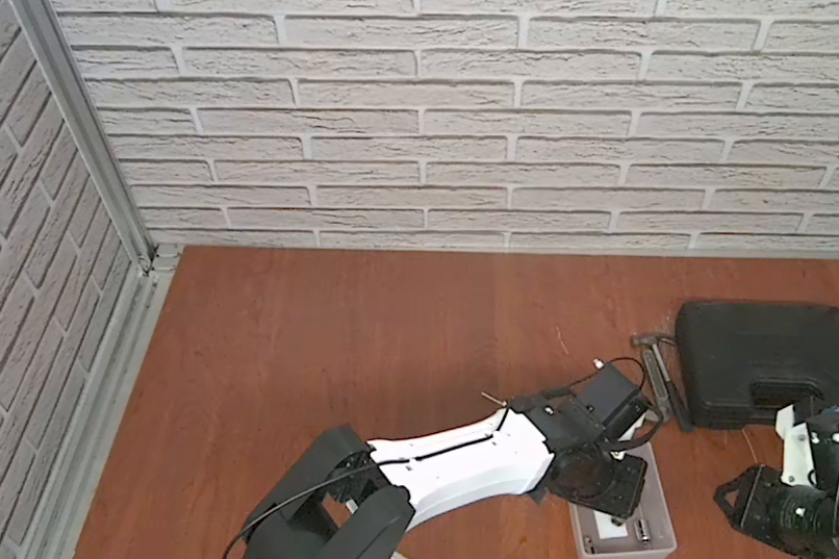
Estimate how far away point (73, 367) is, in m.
1.066
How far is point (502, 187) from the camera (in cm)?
117.4
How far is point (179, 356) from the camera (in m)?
1.096
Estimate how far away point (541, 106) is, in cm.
106.7
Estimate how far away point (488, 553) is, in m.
0.915
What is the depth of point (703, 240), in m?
1.257
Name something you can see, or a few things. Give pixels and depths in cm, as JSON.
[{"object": "black plastic tool case", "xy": [727, 350], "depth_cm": 105.2}]
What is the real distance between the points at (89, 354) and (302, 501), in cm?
72.7
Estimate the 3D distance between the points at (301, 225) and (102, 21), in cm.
39.9
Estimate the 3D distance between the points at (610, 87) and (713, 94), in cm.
14.4
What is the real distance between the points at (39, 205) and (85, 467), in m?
0.350
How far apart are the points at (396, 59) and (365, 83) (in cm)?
5.7
